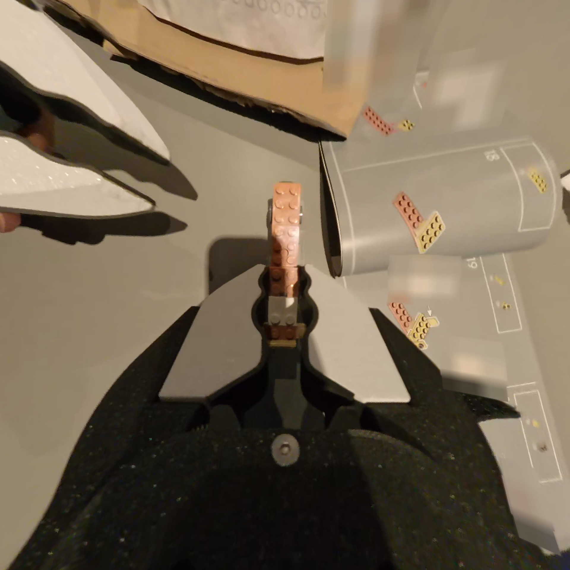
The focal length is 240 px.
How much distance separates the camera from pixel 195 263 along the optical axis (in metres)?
0.168

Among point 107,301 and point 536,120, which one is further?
point 536,120

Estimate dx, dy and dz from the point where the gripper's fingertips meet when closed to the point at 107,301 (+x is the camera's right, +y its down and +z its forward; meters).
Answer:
(-0.120, 0.021, 0.019)

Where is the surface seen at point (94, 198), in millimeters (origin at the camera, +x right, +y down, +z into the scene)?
(-75, -34, 95)

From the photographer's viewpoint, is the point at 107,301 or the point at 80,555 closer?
the point at 80,555

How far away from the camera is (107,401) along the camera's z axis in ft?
0.202

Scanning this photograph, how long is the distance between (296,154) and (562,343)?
0.232 meters

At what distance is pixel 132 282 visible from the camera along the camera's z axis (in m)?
0.165

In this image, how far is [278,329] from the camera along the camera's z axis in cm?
12.9

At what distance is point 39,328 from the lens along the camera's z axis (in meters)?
0.159

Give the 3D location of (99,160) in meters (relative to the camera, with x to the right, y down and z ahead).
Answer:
(-0.136, -0.091, 0.175)

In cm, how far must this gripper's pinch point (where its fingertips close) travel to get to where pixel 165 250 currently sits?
8.9

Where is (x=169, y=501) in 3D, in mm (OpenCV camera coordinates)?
(-21, 38, 43)

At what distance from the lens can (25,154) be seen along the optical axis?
0.084 meters

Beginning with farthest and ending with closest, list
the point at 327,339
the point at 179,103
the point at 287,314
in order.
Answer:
1. the point at 179,103
2. the point at 287,314
3. the point at 327,339

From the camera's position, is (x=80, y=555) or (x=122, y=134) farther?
(x=122, y=134)

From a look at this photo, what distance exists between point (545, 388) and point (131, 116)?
0.919 feet

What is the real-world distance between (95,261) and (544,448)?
1.061ft

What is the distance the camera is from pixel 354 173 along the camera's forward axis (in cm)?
15.5

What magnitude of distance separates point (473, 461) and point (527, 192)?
15.7cm

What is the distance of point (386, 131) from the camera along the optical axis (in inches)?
6.86

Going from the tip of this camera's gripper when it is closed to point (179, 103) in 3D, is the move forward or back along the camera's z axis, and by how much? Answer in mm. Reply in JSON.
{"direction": "forward", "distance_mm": 39}

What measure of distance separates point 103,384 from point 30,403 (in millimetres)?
46

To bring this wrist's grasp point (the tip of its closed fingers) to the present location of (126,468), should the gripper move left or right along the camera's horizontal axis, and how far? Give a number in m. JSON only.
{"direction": "left", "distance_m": 0.031}

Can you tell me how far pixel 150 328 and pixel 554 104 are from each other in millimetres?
353

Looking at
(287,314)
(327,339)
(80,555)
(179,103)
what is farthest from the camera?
(179,103)

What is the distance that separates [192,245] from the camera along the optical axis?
6.68 inches
